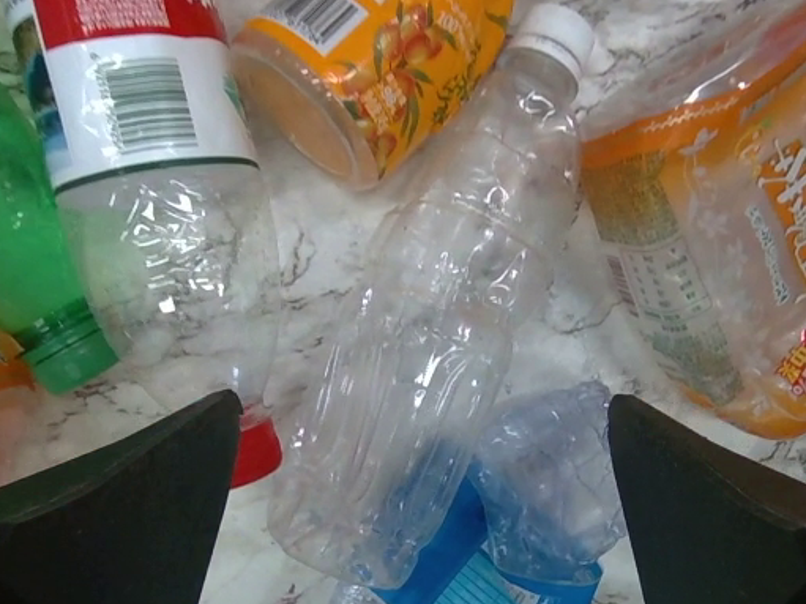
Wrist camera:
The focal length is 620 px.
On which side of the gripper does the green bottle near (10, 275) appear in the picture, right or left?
left
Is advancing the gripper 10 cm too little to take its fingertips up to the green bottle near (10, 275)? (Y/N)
N
